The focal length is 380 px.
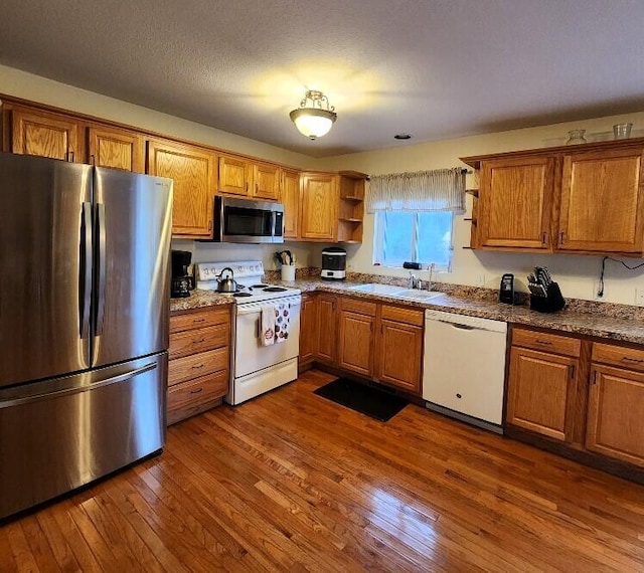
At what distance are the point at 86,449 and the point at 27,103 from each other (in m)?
1.98

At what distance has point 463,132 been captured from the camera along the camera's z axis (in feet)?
11.3

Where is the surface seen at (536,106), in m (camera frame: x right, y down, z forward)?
(1.53, -1.28, 2.73)

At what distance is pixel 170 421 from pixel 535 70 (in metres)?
3.26

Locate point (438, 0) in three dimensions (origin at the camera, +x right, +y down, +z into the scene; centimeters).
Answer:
(48, -117, 158)

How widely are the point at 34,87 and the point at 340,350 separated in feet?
10.3

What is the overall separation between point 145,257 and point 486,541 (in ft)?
7.62

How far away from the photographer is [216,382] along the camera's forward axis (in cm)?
304

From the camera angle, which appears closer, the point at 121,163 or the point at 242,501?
the point at 242,501

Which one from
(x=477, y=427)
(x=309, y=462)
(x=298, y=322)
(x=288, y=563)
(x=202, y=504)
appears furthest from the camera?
(x=298, y=322)

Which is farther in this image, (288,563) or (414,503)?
(414,503)

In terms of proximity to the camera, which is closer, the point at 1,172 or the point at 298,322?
the point at 1,172

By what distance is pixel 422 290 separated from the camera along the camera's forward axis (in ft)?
12.7

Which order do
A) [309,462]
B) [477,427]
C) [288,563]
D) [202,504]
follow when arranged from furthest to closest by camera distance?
[477,427] > [309,462] > [202,504] > [288,563]

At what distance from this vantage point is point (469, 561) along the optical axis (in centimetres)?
173

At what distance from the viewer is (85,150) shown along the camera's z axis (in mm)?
2471

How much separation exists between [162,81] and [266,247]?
1974mm

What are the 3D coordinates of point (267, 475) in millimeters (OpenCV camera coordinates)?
(-325, 1125, 2279)

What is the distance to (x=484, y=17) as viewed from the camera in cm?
168

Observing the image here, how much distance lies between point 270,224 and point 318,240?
2.31 ft

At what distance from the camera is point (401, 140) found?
3.79m

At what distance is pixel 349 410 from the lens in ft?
10.5

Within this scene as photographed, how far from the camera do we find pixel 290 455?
250 centimetres
